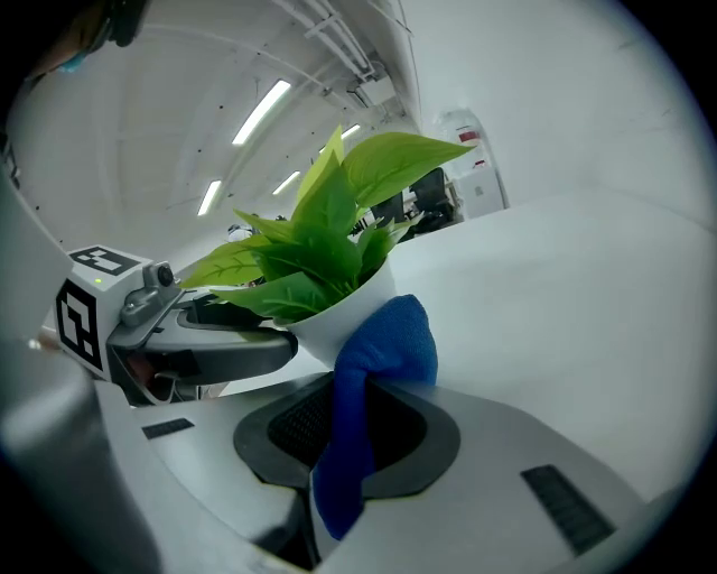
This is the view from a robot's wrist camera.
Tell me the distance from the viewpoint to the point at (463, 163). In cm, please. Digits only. 93.9
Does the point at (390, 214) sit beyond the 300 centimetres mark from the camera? no
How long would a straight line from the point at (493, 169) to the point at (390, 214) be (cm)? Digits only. 116.5
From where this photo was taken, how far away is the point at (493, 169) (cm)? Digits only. 82.3
